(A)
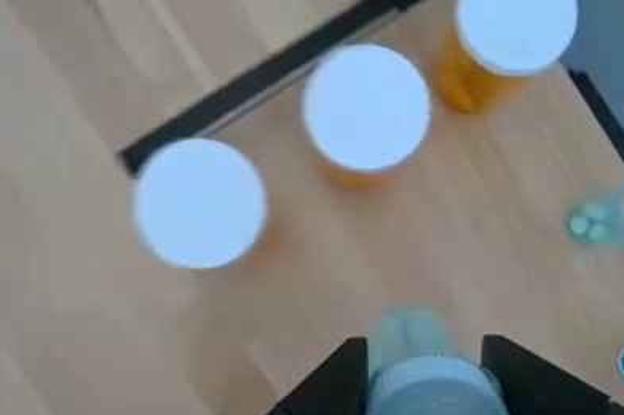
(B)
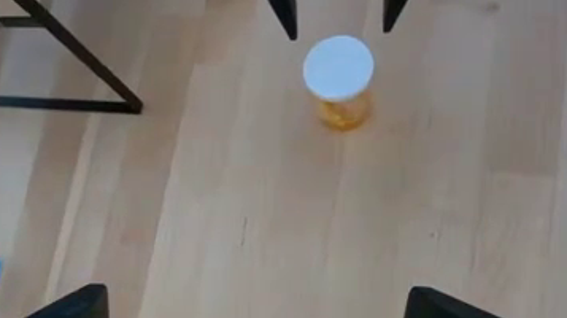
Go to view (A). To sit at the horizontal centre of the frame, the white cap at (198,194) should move right.
